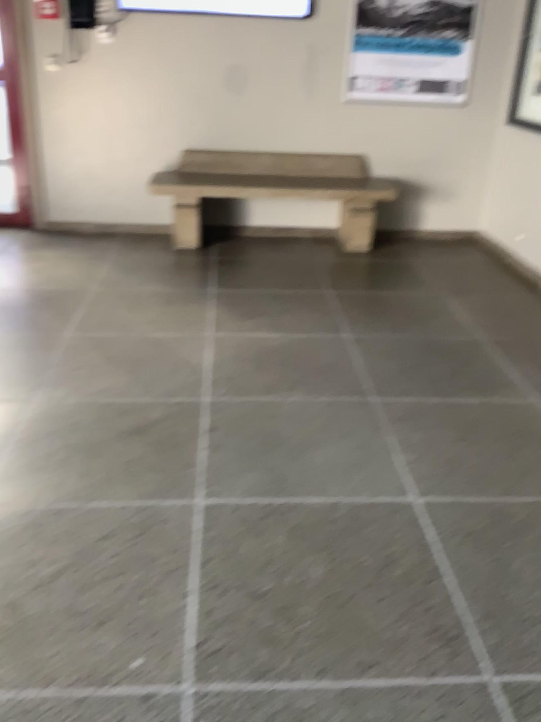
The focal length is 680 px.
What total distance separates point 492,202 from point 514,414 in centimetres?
255

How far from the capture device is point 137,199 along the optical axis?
193 inches

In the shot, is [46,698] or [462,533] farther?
[462,533]

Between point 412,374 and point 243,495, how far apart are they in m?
1.19

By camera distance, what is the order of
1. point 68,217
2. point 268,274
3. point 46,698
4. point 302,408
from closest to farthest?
point 46,698
point 302,408
point 268,274
point 68,217

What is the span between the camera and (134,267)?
14.2ft

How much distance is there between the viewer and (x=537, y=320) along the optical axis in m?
3.68

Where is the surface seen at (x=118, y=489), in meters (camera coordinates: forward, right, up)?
(2.17, -0.49, -0.41)

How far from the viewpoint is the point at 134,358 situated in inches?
121

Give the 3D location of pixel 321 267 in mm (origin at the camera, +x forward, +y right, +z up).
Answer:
(4481, 337, 615)

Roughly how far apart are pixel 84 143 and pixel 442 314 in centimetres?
283

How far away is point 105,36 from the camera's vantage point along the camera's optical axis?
4537 mm

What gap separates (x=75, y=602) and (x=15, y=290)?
2.53 m

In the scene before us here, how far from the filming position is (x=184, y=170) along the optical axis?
468 cm

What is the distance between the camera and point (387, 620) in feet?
5.63

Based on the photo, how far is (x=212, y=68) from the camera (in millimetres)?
4672

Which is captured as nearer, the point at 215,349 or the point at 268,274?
the point at 215,349

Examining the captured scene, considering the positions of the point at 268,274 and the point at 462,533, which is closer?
the point at 462,533

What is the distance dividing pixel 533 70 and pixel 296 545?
370 centimetres

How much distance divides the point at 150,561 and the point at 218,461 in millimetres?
526

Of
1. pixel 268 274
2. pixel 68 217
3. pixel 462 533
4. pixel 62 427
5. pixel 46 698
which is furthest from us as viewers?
pixel 68 217

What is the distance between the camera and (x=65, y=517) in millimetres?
2040

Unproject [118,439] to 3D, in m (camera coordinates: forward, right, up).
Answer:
(2.44, -0.55, -0.28)
